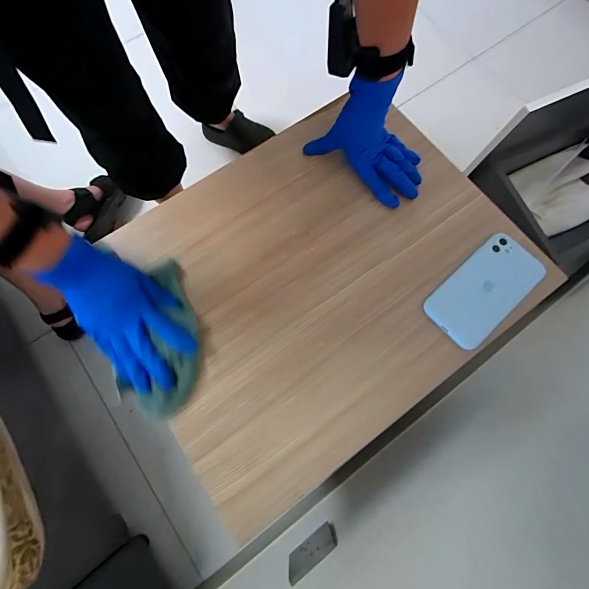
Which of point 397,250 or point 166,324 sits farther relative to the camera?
point 397,250

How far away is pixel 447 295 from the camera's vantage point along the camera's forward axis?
0.416 m

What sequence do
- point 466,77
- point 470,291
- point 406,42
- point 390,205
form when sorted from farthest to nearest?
point 466,77 → point 390,205 → point 470,291 → point 406,42

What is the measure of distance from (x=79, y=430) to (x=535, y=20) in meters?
2.145

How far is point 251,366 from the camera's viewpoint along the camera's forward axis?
0.403 m

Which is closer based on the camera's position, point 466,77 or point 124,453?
point 124,453

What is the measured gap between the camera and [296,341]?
0.413 meters

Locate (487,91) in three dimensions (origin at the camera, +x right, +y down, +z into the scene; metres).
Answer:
(0.868, -0.910, 1.520)

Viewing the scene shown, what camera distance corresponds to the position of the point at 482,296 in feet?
1.352

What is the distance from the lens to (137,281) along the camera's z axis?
0.400 meters

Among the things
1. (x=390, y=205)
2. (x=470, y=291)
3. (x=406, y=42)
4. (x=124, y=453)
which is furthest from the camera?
(x=124, y=453)

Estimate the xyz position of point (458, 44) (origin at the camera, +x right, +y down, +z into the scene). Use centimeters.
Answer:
(69.6, -106.2, 143.8)

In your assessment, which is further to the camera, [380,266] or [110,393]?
[110,393]

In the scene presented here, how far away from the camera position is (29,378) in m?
0.800

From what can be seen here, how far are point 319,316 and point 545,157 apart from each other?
942 mm

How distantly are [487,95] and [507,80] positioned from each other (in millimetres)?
83

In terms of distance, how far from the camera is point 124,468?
82.7cm

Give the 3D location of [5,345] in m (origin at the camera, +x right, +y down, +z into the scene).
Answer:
(-0.686, 0.121, 0.805)

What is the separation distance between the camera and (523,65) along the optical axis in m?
1.422

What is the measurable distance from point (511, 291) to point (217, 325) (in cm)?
36.0

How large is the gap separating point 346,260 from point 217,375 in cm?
21.3

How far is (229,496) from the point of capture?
1.170 feet

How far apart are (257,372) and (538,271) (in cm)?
36.7
